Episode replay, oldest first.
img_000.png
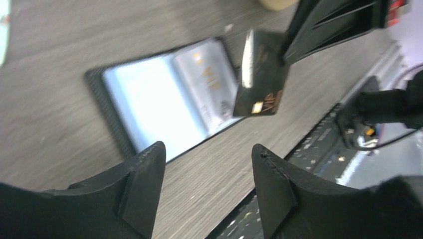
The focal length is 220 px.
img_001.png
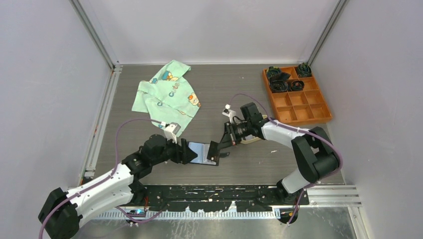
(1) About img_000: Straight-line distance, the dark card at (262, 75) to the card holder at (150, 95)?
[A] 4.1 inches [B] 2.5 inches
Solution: A
